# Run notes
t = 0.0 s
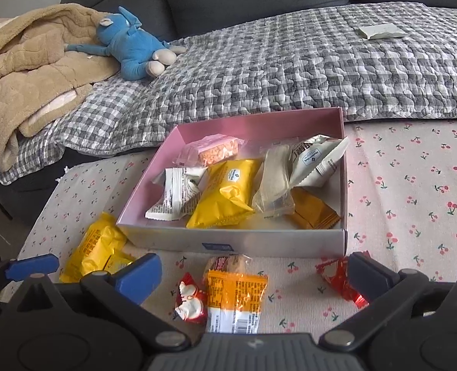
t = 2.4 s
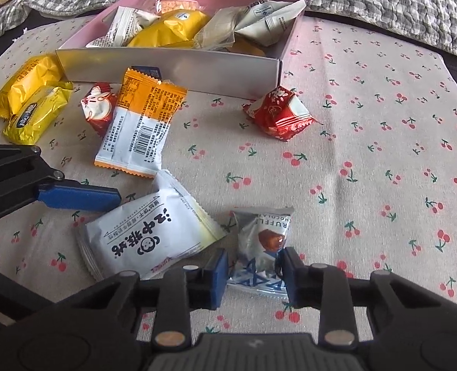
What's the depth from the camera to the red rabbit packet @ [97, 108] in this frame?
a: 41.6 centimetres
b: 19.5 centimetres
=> b
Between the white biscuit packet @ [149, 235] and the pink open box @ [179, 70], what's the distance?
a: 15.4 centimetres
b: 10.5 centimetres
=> a
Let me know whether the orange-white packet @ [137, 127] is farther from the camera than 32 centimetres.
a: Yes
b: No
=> b
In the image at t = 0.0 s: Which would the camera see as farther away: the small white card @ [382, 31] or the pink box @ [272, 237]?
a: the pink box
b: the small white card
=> b
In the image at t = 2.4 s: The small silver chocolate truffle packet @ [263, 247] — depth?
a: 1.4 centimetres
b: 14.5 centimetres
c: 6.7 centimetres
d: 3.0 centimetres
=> b
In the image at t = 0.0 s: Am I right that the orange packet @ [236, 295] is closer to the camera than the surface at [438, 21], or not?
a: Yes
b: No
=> a
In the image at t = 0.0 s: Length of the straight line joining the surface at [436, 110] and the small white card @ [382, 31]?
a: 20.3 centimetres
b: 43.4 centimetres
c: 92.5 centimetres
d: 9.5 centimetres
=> a
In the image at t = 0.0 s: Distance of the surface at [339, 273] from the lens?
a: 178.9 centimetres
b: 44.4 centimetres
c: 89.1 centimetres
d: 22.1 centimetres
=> d
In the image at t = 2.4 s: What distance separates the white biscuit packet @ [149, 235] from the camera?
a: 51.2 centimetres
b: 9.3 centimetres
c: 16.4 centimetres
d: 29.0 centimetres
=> c
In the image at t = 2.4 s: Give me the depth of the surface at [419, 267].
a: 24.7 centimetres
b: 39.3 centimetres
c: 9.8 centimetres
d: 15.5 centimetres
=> d
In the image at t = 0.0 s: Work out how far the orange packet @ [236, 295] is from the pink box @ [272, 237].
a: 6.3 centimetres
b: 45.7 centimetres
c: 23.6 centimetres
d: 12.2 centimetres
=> a
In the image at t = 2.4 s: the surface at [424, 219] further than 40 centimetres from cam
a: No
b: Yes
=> a
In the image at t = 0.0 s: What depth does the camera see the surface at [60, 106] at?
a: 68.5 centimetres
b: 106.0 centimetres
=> a
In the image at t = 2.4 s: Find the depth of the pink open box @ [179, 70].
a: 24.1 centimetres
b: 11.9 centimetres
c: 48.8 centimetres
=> a
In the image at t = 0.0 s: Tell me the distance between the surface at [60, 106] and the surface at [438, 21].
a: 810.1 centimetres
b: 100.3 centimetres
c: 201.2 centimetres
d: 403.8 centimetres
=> b
